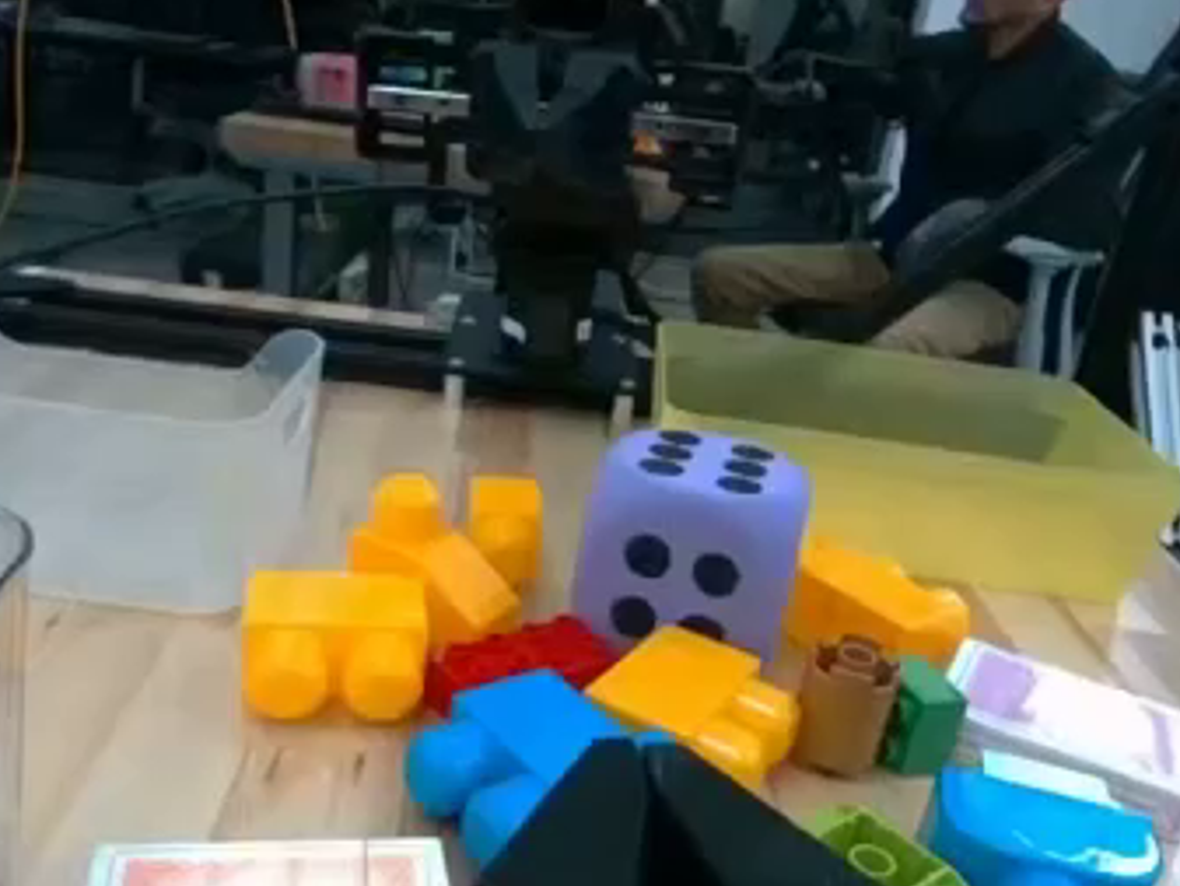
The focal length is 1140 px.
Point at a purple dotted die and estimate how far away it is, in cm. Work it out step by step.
Location: (695, 520)
Endpoints: (587, 526), (797, 561)
Span in pixels = √((797 − 587)² + (561 − 526)²) = 213 px
True span ≈ 7.7 cm
Depth = focal length × true span / span in pixels = 1140 × 7.7 / 213 = 41.2 cm
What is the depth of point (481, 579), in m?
0.438
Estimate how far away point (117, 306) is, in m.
0.772
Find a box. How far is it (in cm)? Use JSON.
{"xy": [992, 481], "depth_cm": 52.0}
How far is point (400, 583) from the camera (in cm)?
41.5
